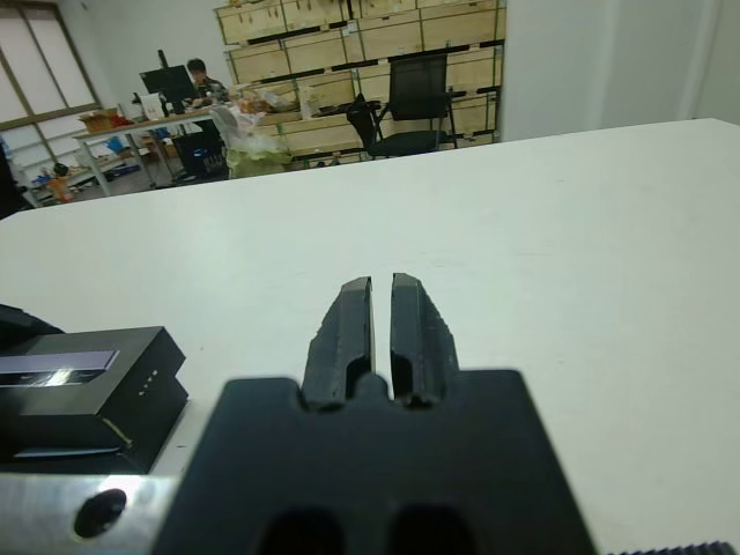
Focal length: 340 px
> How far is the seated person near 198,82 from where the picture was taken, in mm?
Roughly 3384 mm.
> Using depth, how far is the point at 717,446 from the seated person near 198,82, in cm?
438.2 cm or so.
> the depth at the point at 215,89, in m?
The camera is 3.367 m from the point at 215,89.
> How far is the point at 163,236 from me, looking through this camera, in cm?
It's 44.3 cm away.
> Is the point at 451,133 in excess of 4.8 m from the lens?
No.
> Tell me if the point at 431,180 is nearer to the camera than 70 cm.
Yes.
